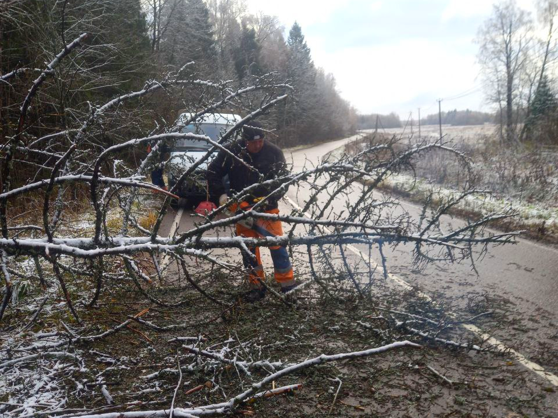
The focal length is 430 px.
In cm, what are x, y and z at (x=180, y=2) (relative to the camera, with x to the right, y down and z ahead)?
(-594, -1249, 2605)

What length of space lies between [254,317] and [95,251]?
1.96m

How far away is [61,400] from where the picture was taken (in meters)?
2.96

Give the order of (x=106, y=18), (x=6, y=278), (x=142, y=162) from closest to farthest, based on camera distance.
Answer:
(x=6, y=278), (x=142, y=162), (x=106, y=18)

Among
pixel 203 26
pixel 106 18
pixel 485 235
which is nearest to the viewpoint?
pixel 485 235

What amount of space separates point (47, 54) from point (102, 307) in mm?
8441

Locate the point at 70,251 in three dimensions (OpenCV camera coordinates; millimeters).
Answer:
(-1378, 282, 2857)

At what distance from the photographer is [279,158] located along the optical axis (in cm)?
509

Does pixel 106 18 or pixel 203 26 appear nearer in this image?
pixel 106 18

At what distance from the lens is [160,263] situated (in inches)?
259

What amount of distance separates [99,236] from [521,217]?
30.1ft

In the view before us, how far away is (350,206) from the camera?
3.89 meters

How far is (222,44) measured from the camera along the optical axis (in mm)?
38094

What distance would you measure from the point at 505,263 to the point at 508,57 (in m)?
39.6

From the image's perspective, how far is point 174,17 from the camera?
91.1 ft

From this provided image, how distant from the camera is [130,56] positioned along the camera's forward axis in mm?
16125

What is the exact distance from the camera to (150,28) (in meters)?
25.7

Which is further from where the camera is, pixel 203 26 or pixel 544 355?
pixel 203 26

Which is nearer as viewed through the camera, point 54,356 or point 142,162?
point 54,356

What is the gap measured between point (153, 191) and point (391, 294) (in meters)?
2.93

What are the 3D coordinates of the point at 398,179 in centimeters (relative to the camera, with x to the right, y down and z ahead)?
(481, -118, 1739)

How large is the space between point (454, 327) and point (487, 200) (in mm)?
9248

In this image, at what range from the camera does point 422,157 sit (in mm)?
4488
